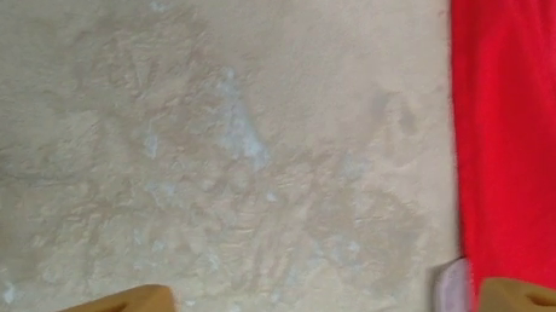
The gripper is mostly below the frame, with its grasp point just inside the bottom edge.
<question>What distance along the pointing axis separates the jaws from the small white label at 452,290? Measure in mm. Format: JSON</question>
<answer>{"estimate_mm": 106}</answer>
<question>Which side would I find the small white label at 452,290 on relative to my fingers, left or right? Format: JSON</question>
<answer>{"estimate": "right"}</answer>
